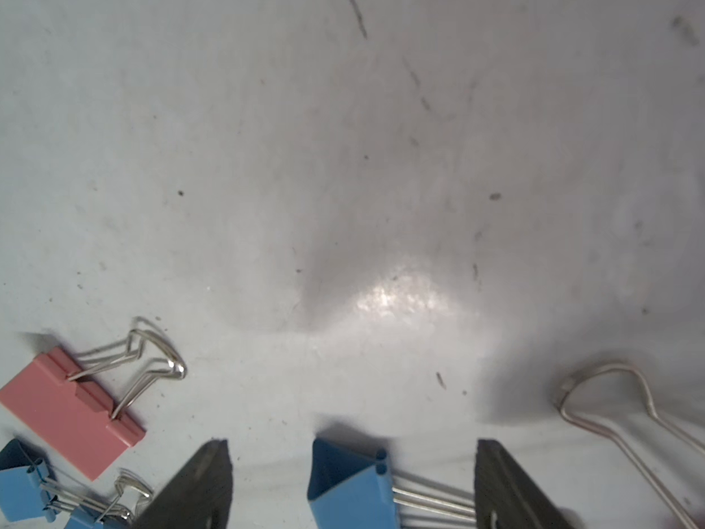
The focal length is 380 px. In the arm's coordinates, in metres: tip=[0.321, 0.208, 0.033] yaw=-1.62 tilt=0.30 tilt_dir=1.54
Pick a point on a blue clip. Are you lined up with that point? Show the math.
Blue clip: pixel (349, 495)
Spot straight below the gripper: (373, 406)
Offset right in the image ~ -0.004 m
Offset up in the image ~ -0.027 m
Image right, in the arm's axes = (cos(yaw), sin(yaw)) = (cos(-1.62), sin(-1.62)) = (-0.049, -0.999)
Image up, in the arm's axes = (-sin(yaw), cos(yaw)) = (0.999, -0.049)
Move = offset right * image right + offset up * image up = -0.004 * (-0.049, -0.999) + (-0.027) * (0.999, -0.049) = (-0.027, 0.005) m
New position = tip + move = (0.321, 0.208) + (-0.027, 0.005) = (0.294, 0.213) m
Distance to move = sqrt((-0.027)**2 + 0.005**2) = 0.027 m
Lined up (within 0.02 m)? 0.027 >= 0.02, so no
